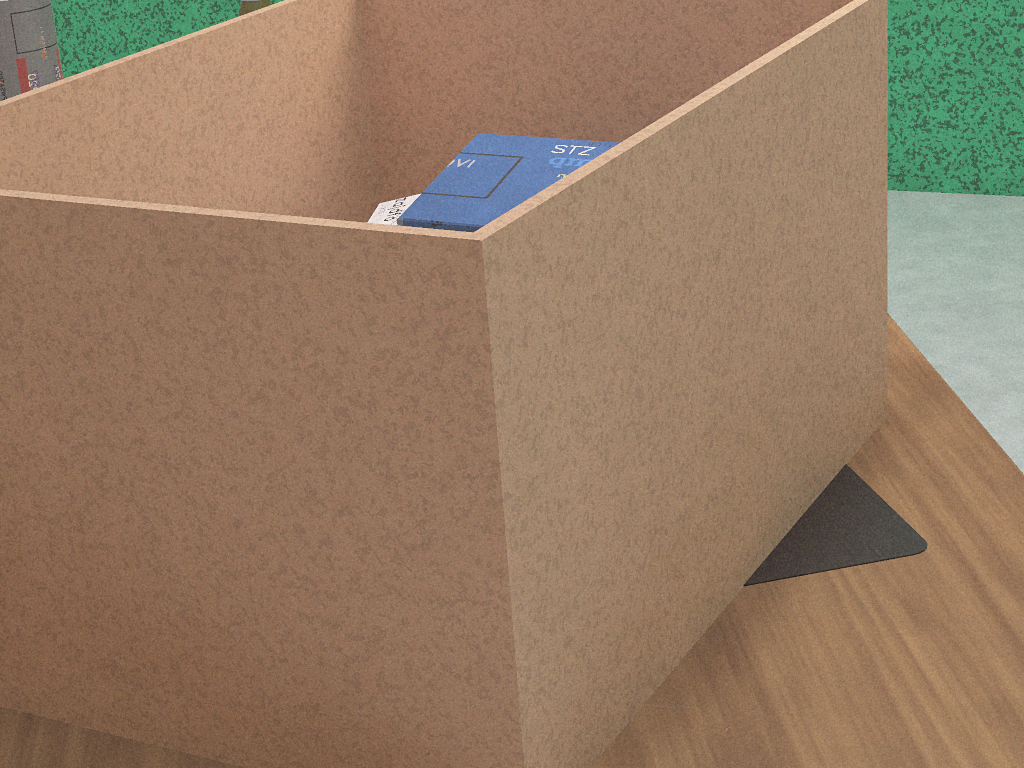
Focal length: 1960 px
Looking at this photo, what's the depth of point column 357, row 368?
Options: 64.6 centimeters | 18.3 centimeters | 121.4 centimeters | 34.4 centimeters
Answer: 64.6 centimeters
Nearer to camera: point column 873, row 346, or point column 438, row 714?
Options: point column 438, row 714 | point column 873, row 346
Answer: point column 438, row 714
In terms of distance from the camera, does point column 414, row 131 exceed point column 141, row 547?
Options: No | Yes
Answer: Yes
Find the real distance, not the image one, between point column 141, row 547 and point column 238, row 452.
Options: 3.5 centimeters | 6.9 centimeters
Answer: 6.9 centimeters
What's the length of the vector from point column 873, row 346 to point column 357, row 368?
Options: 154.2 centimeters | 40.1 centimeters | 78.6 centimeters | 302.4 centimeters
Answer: 40.1 centimeters
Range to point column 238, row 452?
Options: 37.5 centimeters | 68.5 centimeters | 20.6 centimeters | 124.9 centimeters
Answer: 68.5 centimeters
